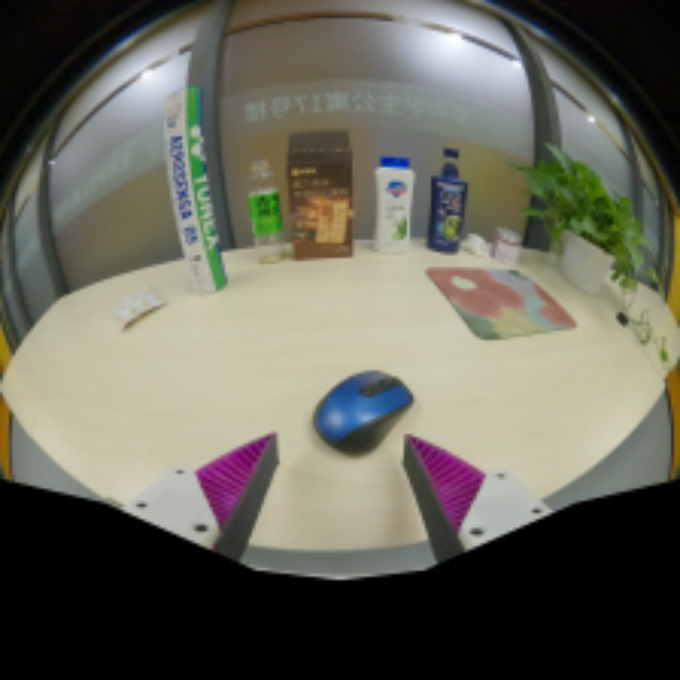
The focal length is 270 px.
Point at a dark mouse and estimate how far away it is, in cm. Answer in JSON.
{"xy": [359, 411], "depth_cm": 19.8}
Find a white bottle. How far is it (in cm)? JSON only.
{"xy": [396, 180], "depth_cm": 42.6}
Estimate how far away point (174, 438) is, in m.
0.210
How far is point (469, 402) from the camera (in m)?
0.239
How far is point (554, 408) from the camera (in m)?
0.217
